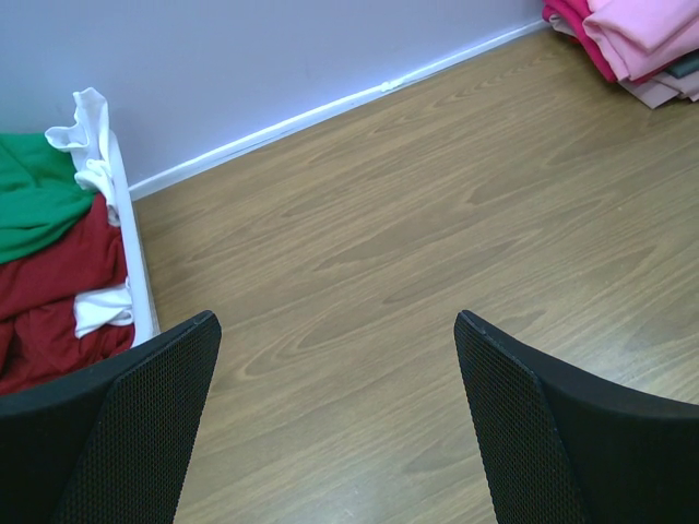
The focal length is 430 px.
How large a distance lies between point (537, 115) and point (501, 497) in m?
0.55

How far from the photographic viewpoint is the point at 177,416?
11.4 cm

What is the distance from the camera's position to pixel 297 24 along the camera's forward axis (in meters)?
0.53

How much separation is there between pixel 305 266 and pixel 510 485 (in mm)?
389

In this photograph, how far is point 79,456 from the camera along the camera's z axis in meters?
0.07

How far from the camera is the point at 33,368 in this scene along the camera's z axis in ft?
1.32

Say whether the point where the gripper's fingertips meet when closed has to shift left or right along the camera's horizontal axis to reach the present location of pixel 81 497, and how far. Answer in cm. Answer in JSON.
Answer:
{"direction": "left", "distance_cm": 4.2}

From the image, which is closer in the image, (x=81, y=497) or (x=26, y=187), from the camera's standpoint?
(x=81, y=497)

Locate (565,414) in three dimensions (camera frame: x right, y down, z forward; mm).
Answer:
(37, 25, 73)

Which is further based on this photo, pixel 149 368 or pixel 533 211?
pixel 533 211

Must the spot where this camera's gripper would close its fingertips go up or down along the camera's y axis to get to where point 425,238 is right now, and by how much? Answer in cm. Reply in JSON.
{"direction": "up", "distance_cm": 5.0}

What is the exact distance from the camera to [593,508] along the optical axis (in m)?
0.07

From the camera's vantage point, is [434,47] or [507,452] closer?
[507,452]

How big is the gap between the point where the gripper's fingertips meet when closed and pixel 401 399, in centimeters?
25.4

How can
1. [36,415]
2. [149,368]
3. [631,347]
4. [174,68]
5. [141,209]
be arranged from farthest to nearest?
[141,209], [174,68], [631,347], [149,368], [36,415]

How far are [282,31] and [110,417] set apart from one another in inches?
21.86

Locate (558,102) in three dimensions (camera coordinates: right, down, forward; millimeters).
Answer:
(269, -216, 553)

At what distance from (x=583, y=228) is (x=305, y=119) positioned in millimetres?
396

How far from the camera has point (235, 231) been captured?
51.9 centimetres

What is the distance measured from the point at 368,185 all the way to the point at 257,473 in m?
0.34

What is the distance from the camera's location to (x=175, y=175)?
600mm

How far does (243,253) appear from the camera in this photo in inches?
19.63

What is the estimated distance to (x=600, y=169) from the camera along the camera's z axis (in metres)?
0.48

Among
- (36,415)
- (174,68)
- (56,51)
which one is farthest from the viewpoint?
(174,68)

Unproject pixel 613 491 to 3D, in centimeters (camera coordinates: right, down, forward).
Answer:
(3.8, 3.2, 6.1)

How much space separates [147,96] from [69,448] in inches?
21.94

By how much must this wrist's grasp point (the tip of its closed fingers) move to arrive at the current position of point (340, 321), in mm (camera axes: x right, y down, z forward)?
(-6, 36, 281)
